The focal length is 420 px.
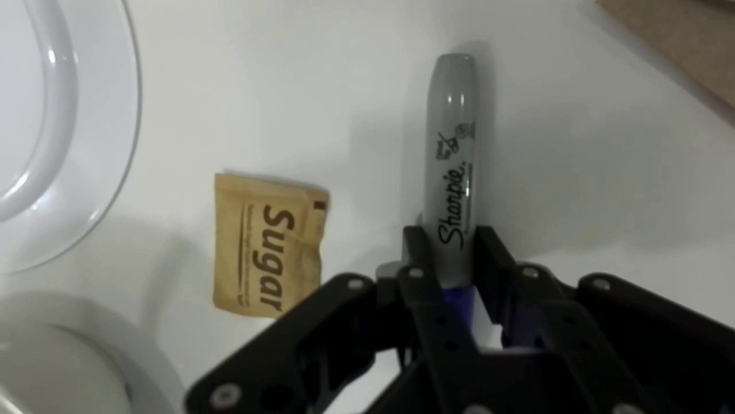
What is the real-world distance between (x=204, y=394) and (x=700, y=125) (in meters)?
0.176

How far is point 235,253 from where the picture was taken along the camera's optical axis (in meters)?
0.175

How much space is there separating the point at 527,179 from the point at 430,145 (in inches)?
1.59

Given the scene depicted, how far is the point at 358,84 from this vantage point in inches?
6.21

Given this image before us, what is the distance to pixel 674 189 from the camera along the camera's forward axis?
155 millimetres

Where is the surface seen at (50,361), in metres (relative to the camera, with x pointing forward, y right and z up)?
(0.160, -0.122, -0.058)

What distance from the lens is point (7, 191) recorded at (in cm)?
18.2

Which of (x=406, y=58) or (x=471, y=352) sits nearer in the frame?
(x=471, y=352)

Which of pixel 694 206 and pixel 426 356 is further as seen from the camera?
pixel 694 206

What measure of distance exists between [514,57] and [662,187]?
73mm

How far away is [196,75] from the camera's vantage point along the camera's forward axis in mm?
163

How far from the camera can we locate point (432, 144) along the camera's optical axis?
15.0 cm

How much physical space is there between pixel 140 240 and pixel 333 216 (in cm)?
8.6

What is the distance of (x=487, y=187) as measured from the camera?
16.2 centimetres

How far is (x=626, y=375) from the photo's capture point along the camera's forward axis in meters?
0.078

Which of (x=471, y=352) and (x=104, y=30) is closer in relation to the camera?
(x=471, y=352)

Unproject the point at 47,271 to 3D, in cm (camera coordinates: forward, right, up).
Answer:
(19.2, -14.7, -2.9)

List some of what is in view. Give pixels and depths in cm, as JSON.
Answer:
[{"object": "marker", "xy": [451, 149], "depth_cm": 14.8}, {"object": "bowl", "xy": [52, 368], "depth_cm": 15.8}]
